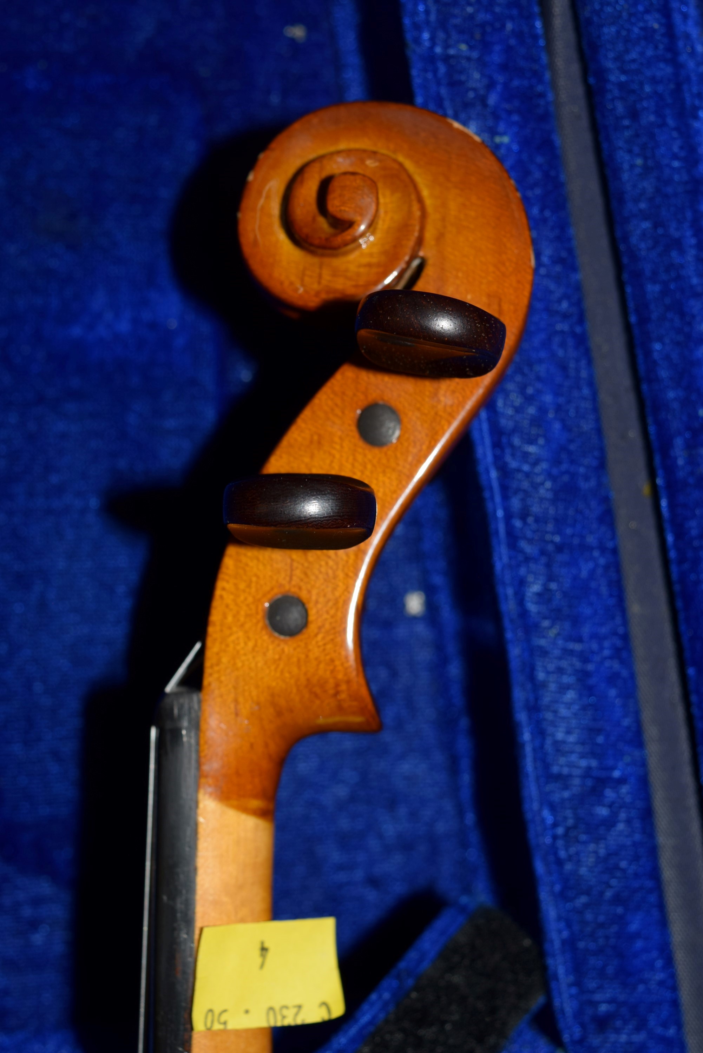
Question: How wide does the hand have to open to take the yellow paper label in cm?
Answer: Around 2.5cm, I'd say.

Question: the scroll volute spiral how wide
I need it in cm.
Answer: That'd be about 3.2cm.

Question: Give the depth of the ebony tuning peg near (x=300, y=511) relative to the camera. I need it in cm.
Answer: 17.7cm, roughly.

